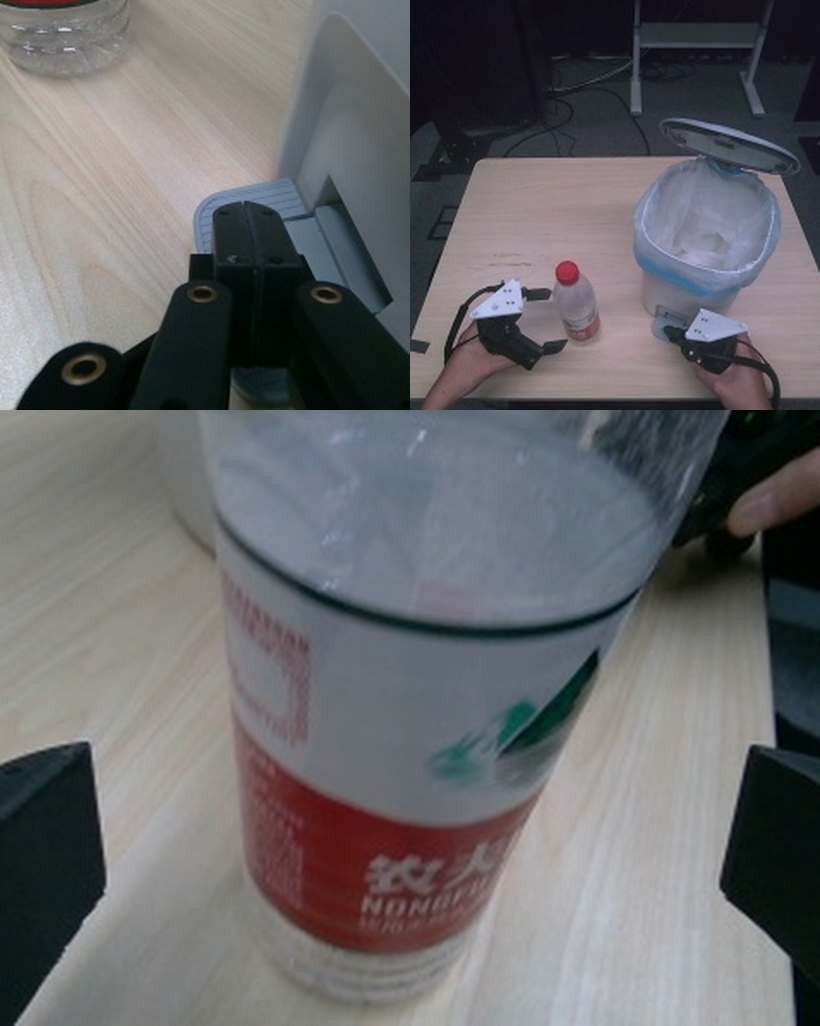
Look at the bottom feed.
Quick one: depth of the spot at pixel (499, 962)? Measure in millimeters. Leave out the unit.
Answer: 174
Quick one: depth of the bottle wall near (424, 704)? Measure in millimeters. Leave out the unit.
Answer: 84
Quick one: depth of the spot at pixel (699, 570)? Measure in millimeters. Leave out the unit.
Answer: 332
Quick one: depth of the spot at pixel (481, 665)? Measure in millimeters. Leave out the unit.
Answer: 80
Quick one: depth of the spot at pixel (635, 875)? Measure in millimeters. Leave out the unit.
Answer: 199
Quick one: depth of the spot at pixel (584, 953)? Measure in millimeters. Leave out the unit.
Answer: 179
